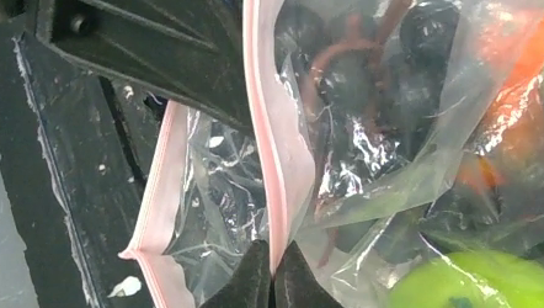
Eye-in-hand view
[request] Please tell me the depth of point (48, 175) as seen from the camera.
[reply] 42.1cm
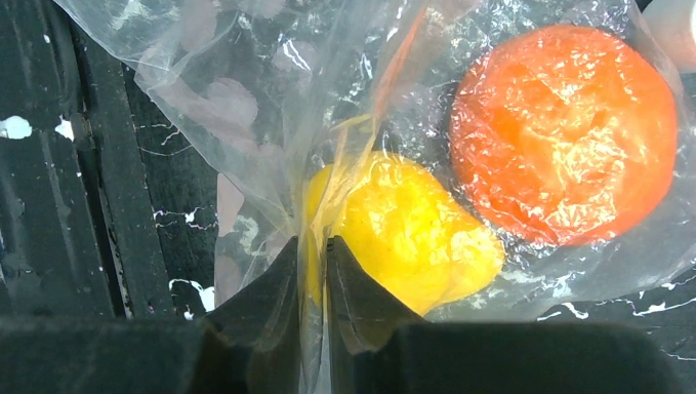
[request] Please tell me the depth of point (380, 122) as seen from the camera.
[reply] 21.3cm
